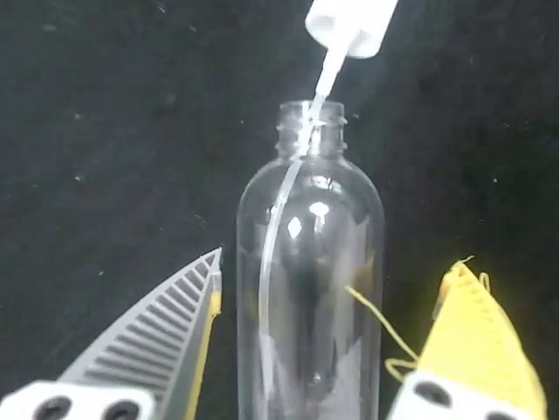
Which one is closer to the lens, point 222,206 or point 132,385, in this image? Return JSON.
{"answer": "point 132,385"}
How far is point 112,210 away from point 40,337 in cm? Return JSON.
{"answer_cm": 5.4}
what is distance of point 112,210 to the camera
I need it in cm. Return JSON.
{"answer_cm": 13.9}
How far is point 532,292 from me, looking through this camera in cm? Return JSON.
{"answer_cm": 13.7}
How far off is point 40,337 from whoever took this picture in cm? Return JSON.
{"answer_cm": 14.4}
